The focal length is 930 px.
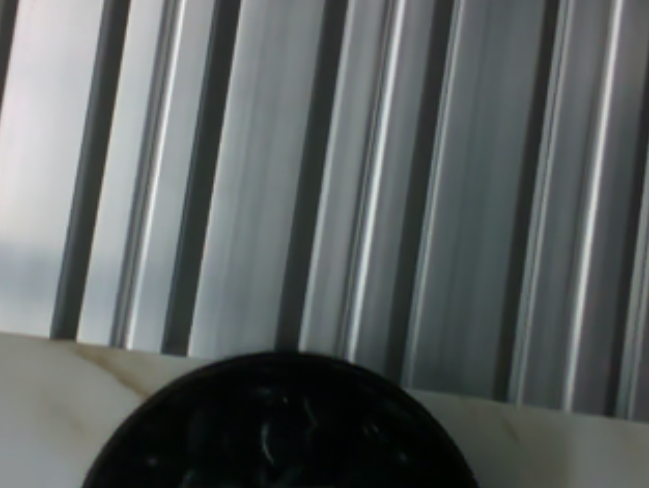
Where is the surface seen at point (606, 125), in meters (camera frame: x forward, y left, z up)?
(0.353, -0.104, 0.044)

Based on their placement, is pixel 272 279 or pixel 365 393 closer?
pixel 365 393

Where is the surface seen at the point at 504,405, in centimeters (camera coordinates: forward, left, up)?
(33.9, -6.4, -5.8)

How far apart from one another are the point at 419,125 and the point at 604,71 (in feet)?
0.236

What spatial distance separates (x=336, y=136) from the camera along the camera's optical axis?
1.129ft

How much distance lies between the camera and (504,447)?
0.338 metres

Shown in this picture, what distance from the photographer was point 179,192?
33.7 centimetres

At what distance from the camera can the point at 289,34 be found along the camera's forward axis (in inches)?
13.58

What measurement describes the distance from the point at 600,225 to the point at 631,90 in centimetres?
5.2

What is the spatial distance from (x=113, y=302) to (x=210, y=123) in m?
0.074

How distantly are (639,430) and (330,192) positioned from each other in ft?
0.458

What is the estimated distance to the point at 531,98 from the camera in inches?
13.84

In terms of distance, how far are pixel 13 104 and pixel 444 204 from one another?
16.1 cm

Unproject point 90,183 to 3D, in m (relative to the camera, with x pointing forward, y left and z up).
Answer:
(0.334, 0.085, 0.022)

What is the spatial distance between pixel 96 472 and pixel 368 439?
0.276ft

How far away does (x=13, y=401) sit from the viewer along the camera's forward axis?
1.058 ft

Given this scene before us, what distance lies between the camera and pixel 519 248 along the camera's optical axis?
0.347 m

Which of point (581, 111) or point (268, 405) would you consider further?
point (581, 111)

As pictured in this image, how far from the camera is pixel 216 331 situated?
0.334 m

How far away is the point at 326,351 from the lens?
338mm

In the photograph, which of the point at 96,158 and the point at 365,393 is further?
the point at 96,158
